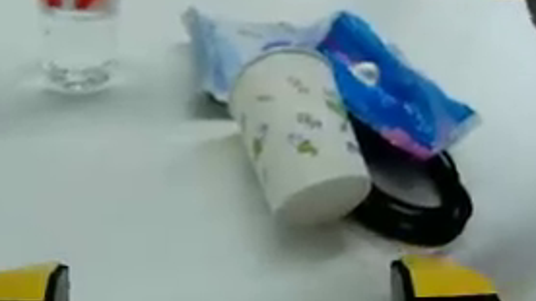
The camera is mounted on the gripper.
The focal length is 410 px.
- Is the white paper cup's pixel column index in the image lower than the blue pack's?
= yes
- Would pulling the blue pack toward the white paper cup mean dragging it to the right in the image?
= no
